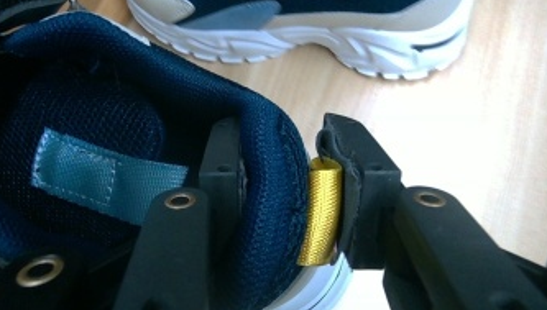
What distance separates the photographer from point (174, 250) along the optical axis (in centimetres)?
6.1

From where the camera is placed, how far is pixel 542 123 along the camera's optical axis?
23.9 cm

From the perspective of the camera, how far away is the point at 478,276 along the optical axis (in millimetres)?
57

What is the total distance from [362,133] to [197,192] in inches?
1.93

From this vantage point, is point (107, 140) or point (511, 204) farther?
point (511, 204)

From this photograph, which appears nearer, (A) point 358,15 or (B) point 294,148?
(B) point 294,148

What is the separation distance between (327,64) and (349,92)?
24mm

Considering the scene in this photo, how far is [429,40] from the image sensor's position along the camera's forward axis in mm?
213

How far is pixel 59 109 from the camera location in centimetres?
11.0

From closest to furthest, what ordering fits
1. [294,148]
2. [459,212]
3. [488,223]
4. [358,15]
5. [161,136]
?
[459,212] < [294,148] < [161,136] < [358,15] < [488,223]

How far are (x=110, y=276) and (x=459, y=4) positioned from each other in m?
0.224

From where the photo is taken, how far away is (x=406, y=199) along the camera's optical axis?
0.255 ft

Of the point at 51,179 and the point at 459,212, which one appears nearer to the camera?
the point at 459,212

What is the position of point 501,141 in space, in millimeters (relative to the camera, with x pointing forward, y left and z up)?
(234, -147, 9)

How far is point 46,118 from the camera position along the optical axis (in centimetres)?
11.0

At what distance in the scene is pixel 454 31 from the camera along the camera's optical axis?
21.6 centimetres

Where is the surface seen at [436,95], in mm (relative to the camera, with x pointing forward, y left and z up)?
(241, -108, 39)

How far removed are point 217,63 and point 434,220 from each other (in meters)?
0.199

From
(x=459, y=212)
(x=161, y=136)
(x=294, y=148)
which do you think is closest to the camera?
(x=459, y=212)

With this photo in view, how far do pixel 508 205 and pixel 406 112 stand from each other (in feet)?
0.275

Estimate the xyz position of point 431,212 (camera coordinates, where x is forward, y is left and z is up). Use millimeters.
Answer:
(73, -32, -12)

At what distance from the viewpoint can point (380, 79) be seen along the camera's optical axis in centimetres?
24.2

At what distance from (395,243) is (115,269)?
59 millimetres
